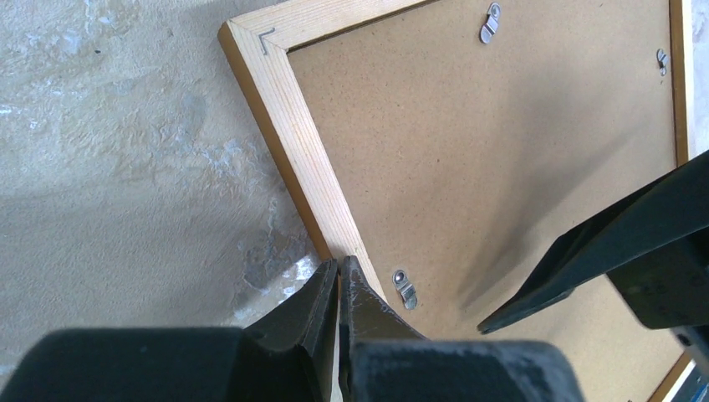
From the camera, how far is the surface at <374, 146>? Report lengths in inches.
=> About 6.4 in
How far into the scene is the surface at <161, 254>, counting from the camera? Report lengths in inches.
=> About 5.2 in
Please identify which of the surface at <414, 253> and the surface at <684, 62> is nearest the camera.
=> The surface at <414, 253>
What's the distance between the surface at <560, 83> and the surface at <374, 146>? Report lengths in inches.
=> About 5.6 in
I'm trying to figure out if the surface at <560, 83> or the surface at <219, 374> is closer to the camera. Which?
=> The surface at <219, 374>
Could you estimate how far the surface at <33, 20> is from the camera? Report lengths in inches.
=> About 4.2 in
